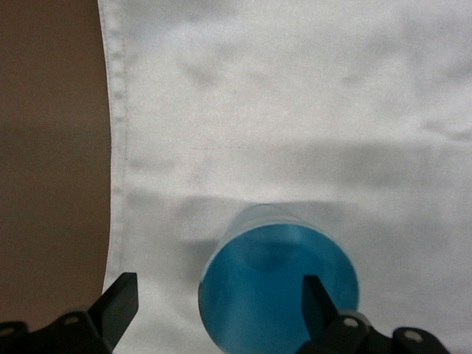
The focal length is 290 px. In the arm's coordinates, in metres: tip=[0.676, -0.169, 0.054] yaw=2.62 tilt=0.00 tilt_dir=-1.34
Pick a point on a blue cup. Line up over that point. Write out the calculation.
Blue cup: pixel (249, 290)
Going straight down, the gripper lands at: (223, 269)
Offset right in the image ~ 0.017 m
Offset up in the image ~ -0.014 m
Image right, in the arm's axes = (cos(yaw), sin(yaw)) = (cos(2.62), sin(2.62)) = (-0.867, 0.498)
Image up, in the arm's axes = (-sin(yaw), cos(yaw)) = (-0.498, -0.867)
Move = offset right * image right + offset up * image up = 0.017 * (-0.867, 0.498) + (-0.014) * (-0.498, -0.867) = (-0.008, 0.021) m
Goal = tip + move = (0.676, -0.169) + (-0.008, 0.021) = (0.668, -0.148) m
Length of the move = sqrt((-0.008)**2 + 0.021**2) = 0.022 m
Lined up before moving (within 0.02 m)? 0.022 >= 0.02, so no
